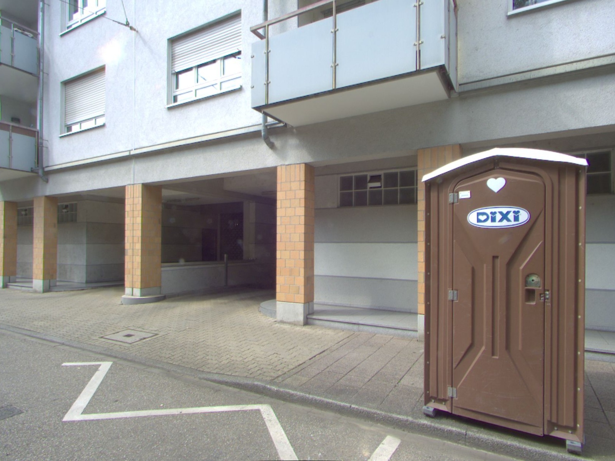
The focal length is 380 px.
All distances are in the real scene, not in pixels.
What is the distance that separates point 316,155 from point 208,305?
4106 mm

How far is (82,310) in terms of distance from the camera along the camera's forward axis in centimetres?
811

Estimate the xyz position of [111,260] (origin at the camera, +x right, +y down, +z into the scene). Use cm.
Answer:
(-688, 102, 1302)

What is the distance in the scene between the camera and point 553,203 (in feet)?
9.29

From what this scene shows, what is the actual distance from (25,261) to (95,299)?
743cm

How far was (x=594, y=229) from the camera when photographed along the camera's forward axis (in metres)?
2.85

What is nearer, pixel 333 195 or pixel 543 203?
pixel 543 203

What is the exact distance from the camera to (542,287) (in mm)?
2850

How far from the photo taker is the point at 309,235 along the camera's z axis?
6.88 metres

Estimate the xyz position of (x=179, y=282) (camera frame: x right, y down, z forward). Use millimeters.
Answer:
(-3414, 1333, 9947)

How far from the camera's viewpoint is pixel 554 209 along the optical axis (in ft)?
9.30

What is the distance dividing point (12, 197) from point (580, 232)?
49.3 feet

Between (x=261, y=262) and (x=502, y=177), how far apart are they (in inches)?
425

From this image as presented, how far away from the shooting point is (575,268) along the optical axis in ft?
9.04

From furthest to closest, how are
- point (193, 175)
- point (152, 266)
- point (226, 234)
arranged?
point (226, 234) → point (152, 266) → point (193, 175)

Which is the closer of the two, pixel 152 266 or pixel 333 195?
pixel 333 195

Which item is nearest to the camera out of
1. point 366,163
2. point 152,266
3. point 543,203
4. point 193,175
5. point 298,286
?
point 543,203

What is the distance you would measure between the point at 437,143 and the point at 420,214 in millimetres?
1705

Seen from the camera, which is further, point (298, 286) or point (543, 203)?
point (298, 286)

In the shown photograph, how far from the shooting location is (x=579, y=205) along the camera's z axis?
2.77 metres

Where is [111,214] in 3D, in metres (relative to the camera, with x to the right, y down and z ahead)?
(-6.89, -0.54, 13.06)

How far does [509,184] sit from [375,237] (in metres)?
4.51

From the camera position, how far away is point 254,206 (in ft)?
42.5
